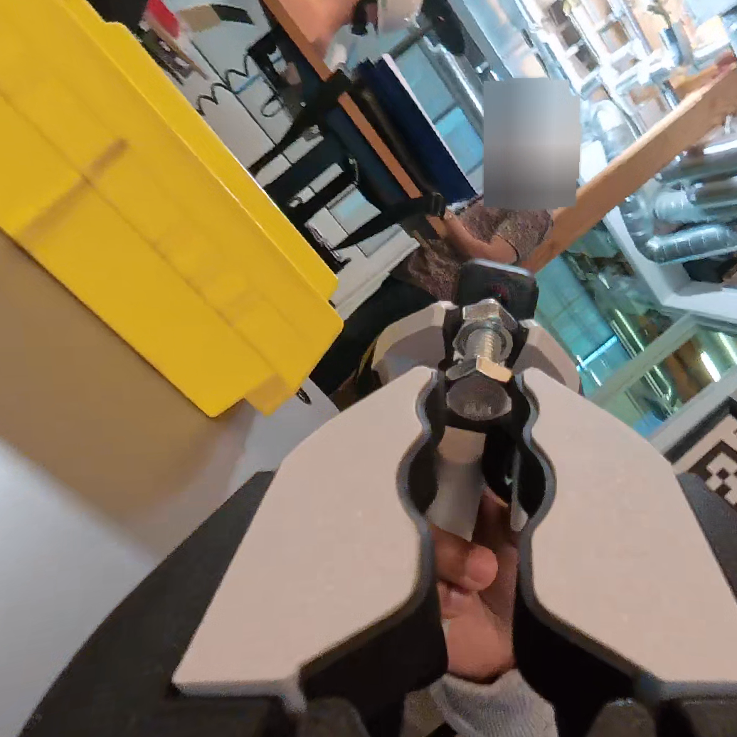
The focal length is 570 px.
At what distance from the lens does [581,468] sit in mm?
87

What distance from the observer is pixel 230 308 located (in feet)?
1.148

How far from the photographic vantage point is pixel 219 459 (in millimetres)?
346

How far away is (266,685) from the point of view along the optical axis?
64 millimetres

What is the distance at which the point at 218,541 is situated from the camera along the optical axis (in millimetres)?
85

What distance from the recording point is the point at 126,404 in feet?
1.030

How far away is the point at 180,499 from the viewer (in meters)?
0.286

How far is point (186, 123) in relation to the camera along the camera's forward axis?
20.19 inches

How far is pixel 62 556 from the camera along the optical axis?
0.208 m
